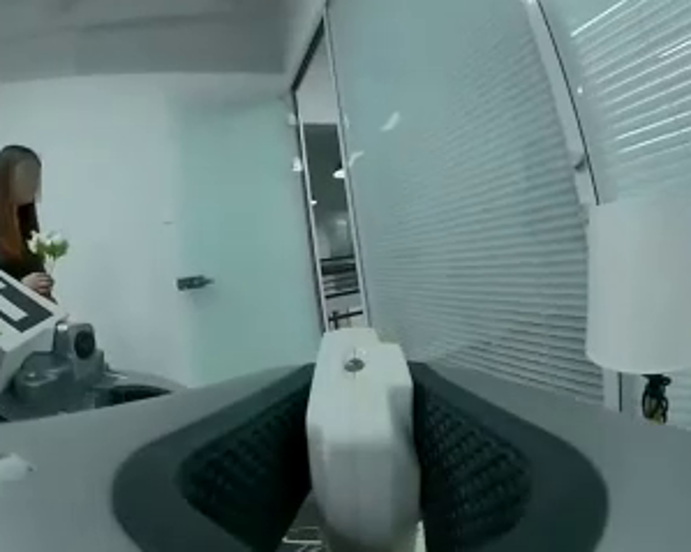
Input: i need the depth for point (x=641, y=54)
Answer in centimeters.
Output: Estimated at 35.2 centimeters.
Input: How far away does point (x=435, y=326) sit from the point where this was shot in centimeters?
Output: Approximately 107.4 centimeters.
Input: Tell me the distance between the camera and point (x=458, y=51). Answer in centimeters.
Output: The camera is 72.8 centimeters from point (x=458, y=51).
Input: What's the range from the camera to point (x=72, y=241) in centimeters?
Output: The camera is 191.2 centimeters from point (x=72, y=241).
Input: For this image, determine the depth of point (x=128, y=336). Answer in centimeters.
Output: The camera is 203.9 centimeters from point (x=128, y=336).
Input: Which is further off, point (x=541, y=3) or point (x=262, y=315)?
Output: It's point (x=262, y=315).
Input: From point (x=435, y=326), how far is point (x=72, y=241) in centimeters?
Output: About 218.6 centimeters, straight-line.
